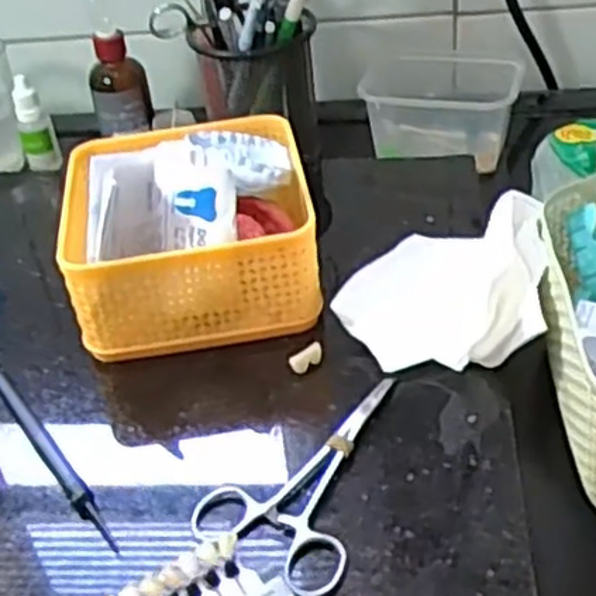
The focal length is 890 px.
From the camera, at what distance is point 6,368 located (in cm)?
47.2

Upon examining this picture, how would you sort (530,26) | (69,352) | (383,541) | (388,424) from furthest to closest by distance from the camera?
(530,26) > (69,352) > (388,424) > (383,541)

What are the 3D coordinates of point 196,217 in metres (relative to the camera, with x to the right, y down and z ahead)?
(-0.050, -0.040, 0.441)

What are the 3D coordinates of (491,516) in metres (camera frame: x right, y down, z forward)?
(0.080, 0.090, 0.376)

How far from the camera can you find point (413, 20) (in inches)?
27.28

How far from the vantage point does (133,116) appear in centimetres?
65.6

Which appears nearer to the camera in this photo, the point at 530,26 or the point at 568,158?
the point at 568,158

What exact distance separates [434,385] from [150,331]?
147 millimetres

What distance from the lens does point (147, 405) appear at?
17.72 inches

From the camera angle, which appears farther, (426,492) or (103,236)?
(103,236)

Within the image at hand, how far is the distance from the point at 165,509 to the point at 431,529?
115mm

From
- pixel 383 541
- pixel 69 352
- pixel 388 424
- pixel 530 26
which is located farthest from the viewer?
pixel 530 26

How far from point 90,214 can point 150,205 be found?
0.05m

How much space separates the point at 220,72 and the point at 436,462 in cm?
33.0

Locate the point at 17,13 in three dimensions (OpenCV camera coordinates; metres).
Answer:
(-0.249, -0.252, 0.781)

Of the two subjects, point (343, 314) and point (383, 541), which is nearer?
point (383, 541)

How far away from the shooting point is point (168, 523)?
0.39 metres

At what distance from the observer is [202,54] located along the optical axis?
0.59 meters

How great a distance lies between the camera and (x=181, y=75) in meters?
0.68

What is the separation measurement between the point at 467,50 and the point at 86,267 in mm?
408

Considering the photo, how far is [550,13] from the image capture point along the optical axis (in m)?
0.68

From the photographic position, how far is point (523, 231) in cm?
44.3

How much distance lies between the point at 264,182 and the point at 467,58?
11.84 inches
